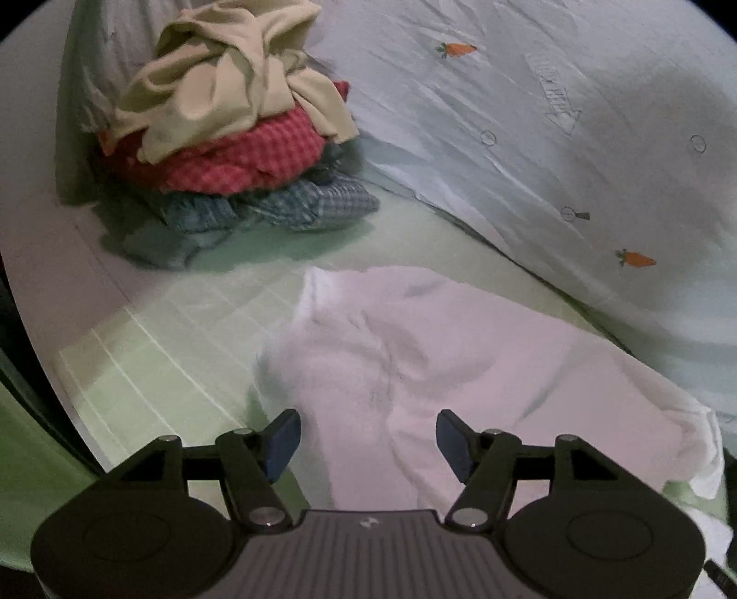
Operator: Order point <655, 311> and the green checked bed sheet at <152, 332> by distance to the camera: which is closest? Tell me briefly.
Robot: I'd say the green checked bed sheet at <152, 332>.
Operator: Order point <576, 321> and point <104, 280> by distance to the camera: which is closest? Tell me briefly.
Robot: I'd say point <104, 280>.
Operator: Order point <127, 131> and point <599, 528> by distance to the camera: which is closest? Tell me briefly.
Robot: I'd say point <599, 528>.
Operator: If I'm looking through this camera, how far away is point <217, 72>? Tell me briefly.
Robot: It's roughly 9.9 inches from the lens.
